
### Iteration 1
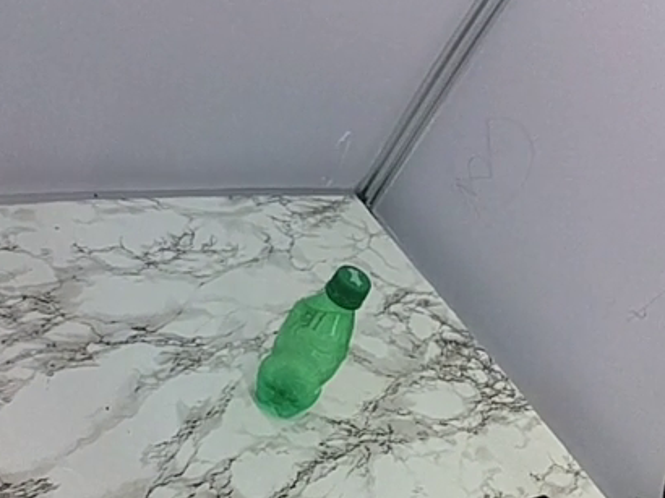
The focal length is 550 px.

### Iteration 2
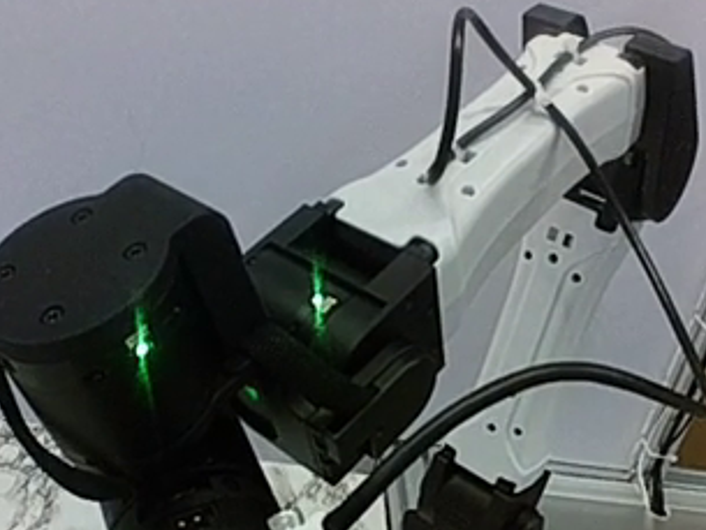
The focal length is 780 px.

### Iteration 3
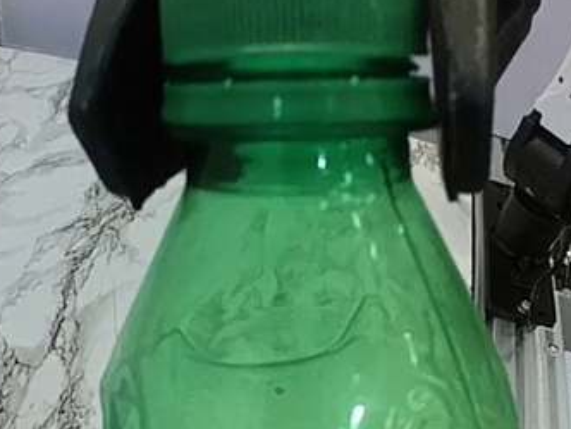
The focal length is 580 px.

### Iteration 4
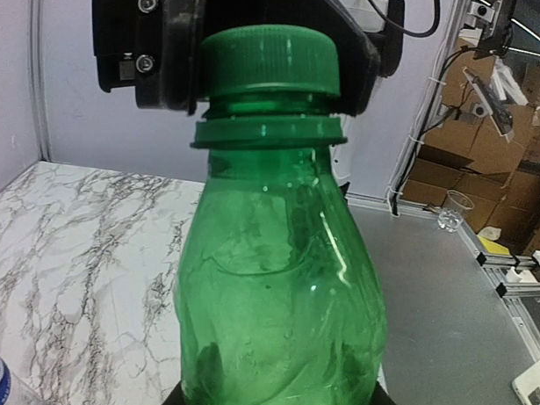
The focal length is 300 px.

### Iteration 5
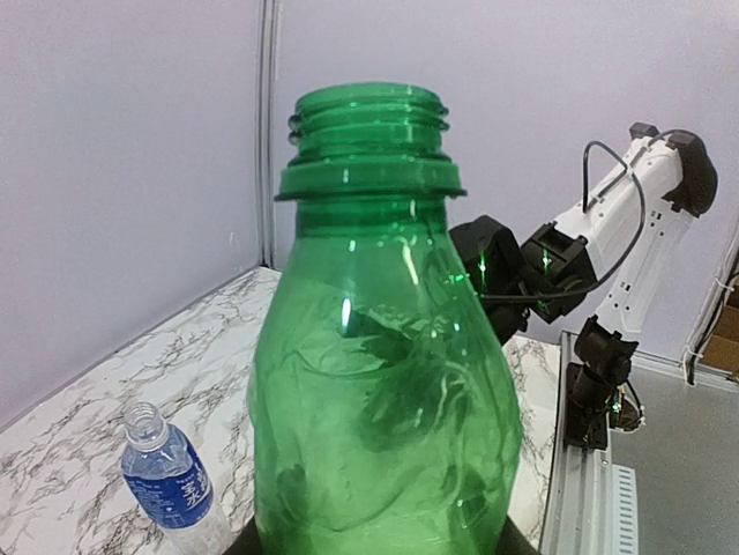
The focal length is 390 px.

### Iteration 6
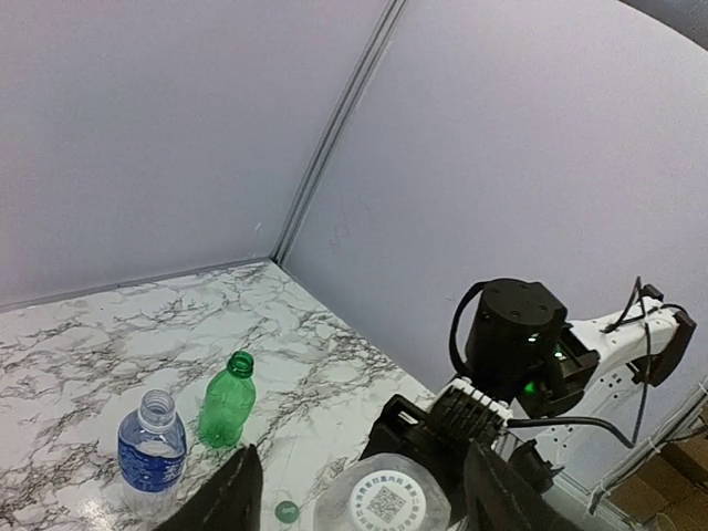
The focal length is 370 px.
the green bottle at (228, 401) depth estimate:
400 millimeters
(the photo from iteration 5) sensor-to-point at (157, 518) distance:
238 millimeters
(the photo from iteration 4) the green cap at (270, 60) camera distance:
56 millimeters
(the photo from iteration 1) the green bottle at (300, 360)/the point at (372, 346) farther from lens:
the point at (372, 346)
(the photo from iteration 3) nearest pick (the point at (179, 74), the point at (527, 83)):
the point at (179, 74)
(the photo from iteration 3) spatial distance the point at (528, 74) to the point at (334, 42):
699 millimeters
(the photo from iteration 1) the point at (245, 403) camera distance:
483 millimeters
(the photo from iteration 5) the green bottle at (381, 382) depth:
53 millimeters
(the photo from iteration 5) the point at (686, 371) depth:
609 millimeters
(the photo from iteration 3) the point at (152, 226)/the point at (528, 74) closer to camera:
the point at (152, 226)
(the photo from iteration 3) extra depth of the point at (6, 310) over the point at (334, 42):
364 millimeters
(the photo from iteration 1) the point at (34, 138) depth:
527 millimeters
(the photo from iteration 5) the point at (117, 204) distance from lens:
548 millimeters
